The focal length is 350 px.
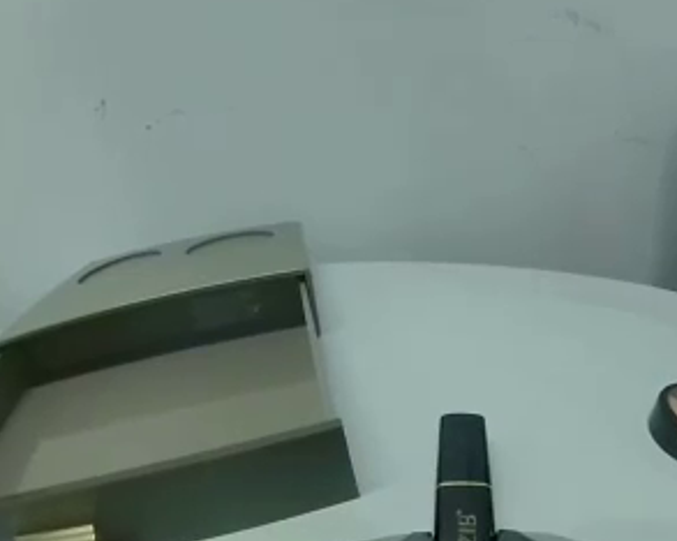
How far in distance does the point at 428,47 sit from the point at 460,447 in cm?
43.9

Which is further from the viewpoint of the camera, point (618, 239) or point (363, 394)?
point (618, 239)

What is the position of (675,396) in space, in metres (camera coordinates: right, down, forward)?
(0.158, 0.053, 0.106)

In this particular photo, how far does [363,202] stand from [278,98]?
0.505 feet

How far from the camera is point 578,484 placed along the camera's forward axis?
0.318 ft

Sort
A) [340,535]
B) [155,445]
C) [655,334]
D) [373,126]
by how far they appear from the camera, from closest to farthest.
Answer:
[340,535]
[155,445]
[655,334]
[373,126]

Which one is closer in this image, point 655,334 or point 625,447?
point 625,447

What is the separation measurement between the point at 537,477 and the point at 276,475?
0.335 ft

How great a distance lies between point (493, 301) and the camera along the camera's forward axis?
0.927 feet

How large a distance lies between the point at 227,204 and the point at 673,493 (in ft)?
1.58

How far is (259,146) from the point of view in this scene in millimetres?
427

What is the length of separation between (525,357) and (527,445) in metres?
0.08

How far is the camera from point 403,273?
14.49 inches

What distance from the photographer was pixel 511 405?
152 mm

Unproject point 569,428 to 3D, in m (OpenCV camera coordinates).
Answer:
(0.107, 0.073, 0.127)

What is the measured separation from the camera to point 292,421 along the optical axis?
0.17 metres

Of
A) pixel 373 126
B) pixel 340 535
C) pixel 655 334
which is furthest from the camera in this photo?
pixel 373 126

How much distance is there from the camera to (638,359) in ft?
0.55

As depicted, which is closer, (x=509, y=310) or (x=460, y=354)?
(x=460, y=354)

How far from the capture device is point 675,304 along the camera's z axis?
9.44 inches

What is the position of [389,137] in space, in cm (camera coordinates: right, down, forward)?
(5.4, -15.9, 42.4)

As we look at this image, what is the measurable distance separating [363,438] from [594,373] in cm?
14.5

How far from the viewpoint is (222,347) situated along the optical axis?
0.25 m
